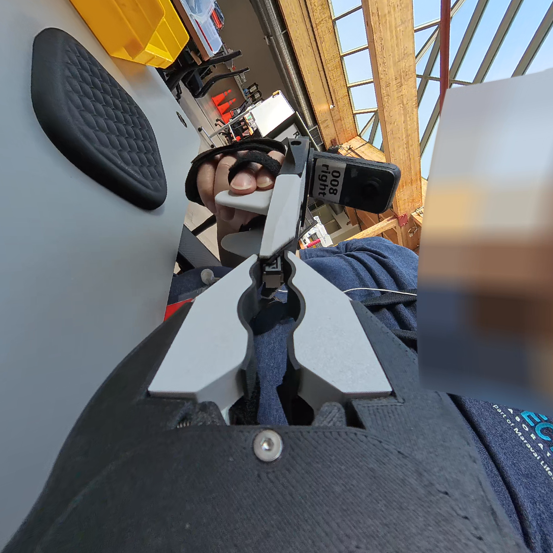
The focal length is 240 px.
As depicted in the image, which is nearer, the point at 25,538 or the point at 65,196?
the point at 25,538

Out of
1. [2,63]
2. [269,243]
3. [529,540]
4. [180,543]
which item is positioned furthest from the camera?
[2,63]

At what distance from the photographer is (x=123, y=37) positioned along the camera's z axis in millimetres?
339

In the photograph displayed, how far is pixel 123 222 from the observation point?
221mm

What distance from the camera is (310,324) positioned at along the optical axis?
85 mm

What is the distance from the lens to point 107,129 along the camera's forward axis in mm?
229

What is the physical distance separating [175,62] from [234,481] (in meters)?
2.131

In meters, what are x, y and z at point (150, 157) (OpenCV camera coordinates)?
(-0.147, -0.139, 0.284)

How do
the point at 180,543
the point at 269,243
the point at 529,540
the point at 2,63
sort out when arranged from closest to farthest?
the point at 180,543 → the point at 269,243 → the point at 529,540 → the point at 2,63

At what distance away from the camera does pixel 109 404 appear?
0.201 ft

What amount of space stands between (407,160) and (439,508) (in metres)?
5.908

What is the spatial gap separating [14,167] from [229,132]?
17.581ft

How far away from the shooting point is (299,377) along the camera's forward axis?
2.78 inches

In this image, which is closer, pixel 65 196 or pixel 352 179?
pixel 65 196

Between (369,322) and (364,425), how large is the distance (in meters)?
0.036

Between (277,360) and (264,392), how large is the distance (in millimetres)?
26

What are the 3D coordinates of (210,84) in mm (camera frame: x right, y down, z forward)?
(-718, -2087, 2651)

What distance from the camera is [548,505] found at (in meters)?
0.163

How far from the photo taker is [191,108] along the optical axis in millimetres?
3907

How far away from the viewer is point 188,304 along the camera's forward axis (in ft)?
0.310

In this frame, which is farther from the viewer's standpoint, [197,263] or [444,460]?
[197,263]

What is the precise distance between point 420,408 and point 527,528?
0.208m

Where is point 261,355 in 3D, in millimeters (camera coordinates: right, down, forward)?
(-12, 62, 191)
